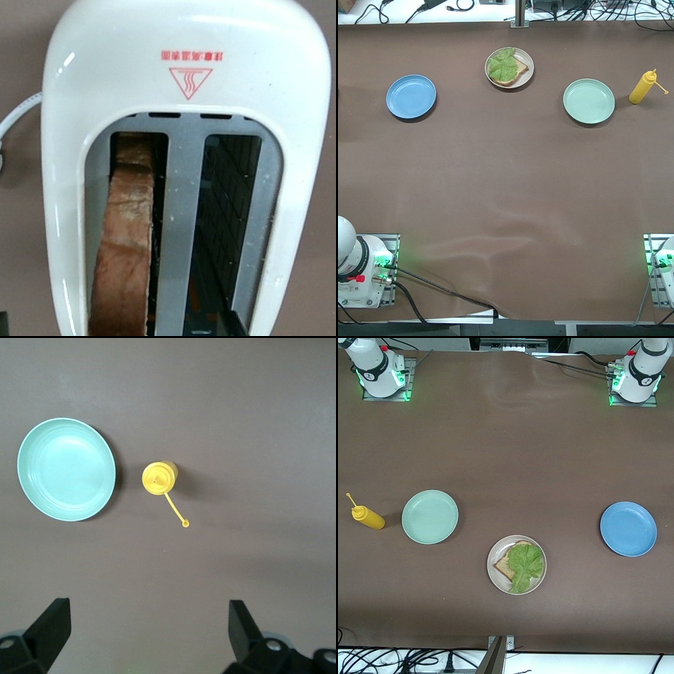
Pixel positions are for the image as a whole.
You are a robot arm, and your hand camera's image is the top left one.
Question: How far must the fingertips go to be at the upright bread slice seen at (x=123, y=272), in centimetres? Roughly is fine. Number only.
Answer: 4

